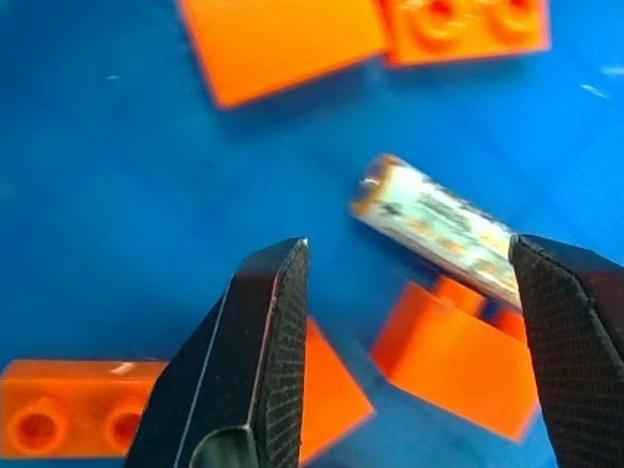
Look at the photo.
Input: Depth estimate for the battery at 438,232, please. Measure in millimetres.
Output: Estimated at 112 millimetres.
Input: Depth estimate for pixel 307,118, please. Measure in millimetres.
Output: Estimated at 112 millimetres.
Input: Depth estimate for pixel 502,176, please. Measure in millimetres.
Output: Estimated at 125 millimetres.
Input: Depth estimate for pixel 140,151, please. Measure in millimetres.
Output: Estimated at 105 millimetres.
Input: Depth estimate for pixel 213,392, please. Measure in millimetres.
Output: Estimated at 64 millimetres.
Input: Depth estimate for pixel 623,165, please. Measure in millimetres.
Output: Estimated at 131 millimetres.
